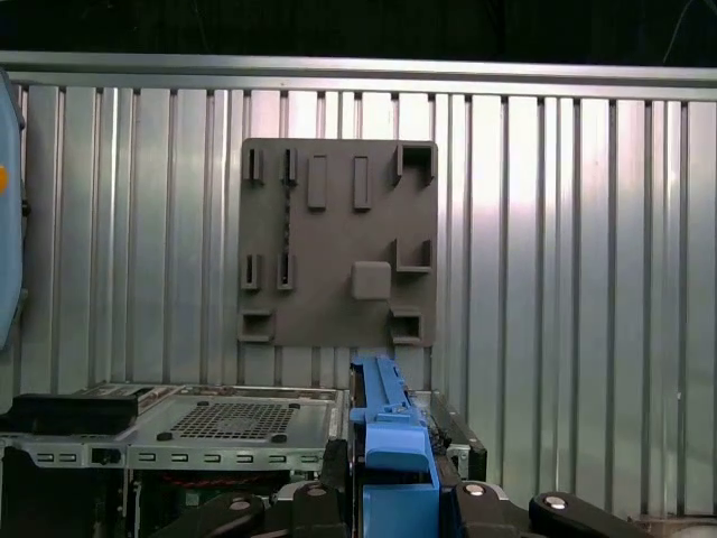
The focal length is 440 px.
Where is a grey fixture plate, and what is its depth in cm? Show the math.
Pixel: (340, 213)
Edges: (336, 345), (339, 140)
Size in pixels = √((339 − 336)² + (345 − 140)²) = 205 px
True size ≈ 21.4 cm
Depth = focal length × true size / size in pixels = 440 × 21.4 / 205 = 45.9 cm
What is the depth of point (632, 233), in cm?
47.7
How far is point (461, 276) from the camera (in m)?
0.474
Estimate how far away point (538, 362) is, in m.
0.474
